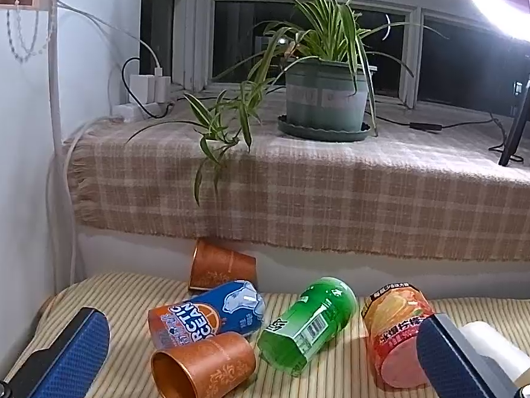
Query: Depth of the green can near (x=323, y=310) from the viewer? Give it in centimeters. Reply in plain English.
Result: The green can near (x=323, y=310) is at a depth of 39.0 cm.
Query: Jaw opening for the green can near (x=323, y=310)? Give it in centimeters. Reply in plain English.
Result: The physical width of the green can near (x=323, y=310) comes out to 5.5 cm.
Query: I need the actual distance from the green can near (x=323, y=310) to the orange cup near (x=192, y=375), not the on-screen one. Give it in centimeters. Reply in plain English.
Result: The green can near (x=323, y=310) and the orange cup near (x=192, y=375) sit about 16.4 cm from each other.
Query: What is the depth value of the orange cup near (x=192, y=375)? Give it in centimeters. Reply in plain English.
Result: The camera is separated from the orange cup near (x=192, y=375) by 28.9 cm.
